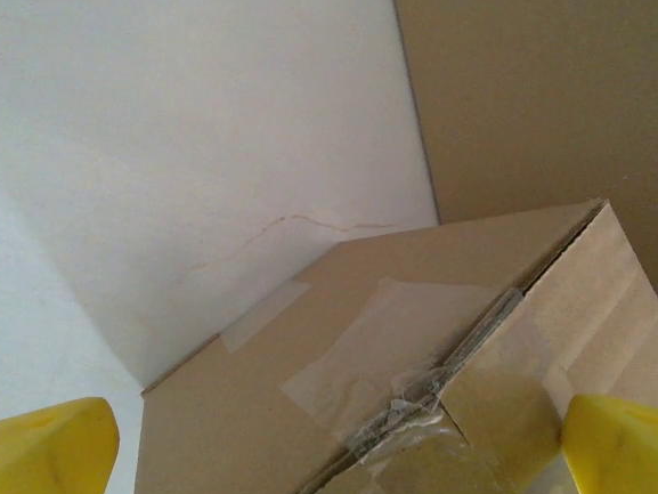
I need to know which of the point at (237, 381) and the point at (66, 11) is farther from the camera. The point at (66, 11)
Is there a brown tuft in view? No
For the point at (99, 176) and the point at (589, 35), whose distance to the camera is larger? The point at (99, 176)
